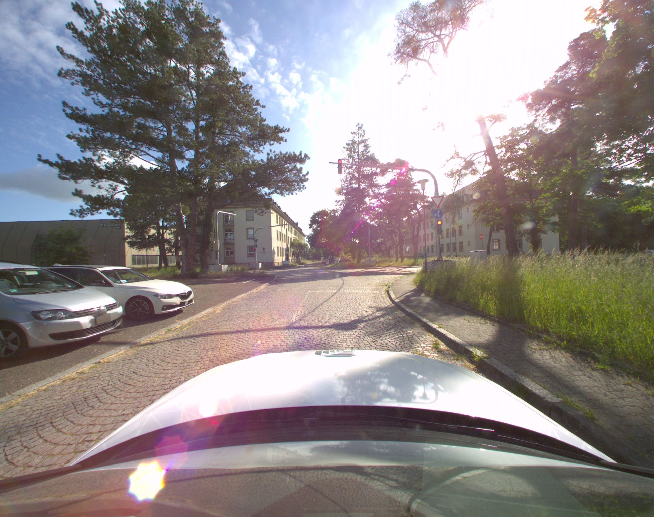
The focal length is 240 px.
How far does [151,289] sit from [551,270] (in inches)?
377

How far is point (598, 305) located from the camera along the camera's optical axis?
147 inches

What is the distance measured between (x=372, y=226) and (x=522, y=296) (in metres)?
34.1

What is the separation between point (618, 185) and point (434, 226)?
123ft

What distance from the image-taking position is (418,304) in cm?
729

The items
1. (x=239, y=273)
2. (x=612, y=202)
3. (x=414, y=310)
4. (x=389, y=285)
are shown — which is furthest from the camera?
(x=612, y=202)

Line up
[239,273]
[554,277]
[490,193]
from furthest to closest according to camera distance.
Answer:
[239,273], [490,193], [554,277]

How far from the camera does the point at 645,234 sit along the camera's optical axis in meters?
68.4

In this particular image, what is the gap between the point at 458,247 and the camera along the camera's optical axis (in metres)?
54.9

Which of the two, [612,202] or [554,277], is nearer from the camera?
[554,277]

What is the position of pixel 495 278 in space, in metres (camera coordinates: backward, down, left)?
(-6.43, 0.56, -4.30)

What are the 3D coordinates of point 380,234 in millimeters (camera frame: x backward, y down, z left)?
(-39107, -3613, -7739)

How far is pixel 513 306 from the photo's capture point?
16.2ft

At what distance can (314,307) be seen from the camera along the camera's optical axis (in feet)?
24.9

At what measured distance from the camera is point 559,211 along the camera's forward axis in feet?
76.0

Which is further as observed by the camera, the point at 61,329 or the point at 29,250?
the point at 29,250

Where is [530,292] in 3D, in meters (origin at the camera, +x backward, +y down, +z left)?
(-5.65, 0.81, -4.59)

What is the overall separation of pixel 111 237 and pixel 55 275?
5582cm

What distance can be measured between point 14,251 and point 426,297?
75.1 metres

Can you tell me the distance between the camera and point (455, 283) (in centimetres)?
812

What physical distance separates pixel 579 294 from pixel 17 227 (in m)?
77.7

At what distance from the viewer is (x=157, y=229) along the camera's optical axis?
123 feet
